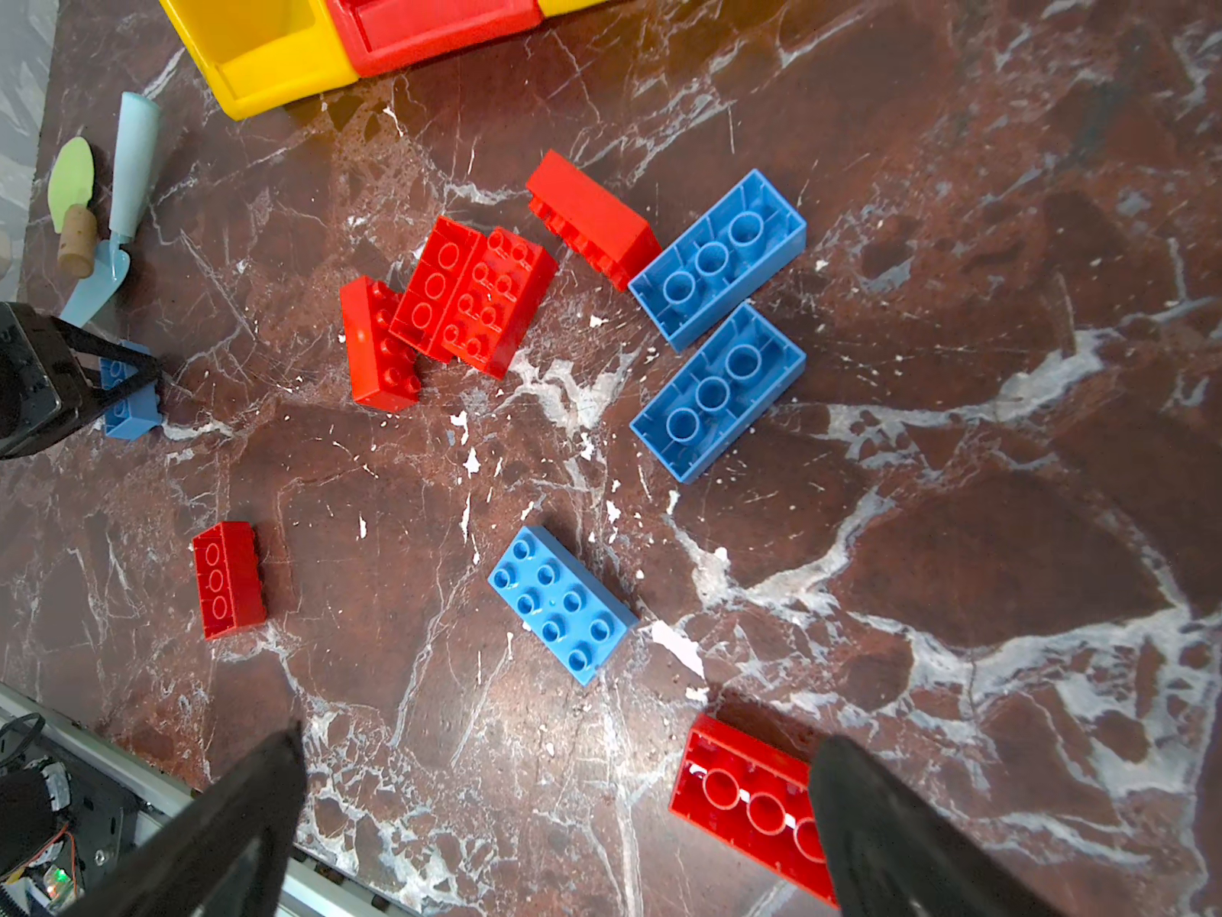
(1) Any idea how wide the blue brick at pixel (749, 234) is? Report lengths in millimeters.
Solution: Close to 37 millimeters.
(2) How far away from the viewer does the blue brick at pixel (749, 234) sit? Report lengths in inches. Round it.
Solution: Estimated at 8 inches.
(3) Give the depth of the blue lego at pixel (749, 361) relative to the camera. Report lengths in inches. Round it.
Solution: Depth: 8 inches.
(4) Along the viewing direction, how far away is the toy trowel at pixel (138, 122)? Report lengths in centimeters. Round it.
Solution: Around 41 centimeters.
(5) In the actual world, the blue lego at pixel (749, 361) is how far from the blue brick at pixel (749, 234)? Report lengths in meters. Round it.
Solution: Close to 0.05 meters.
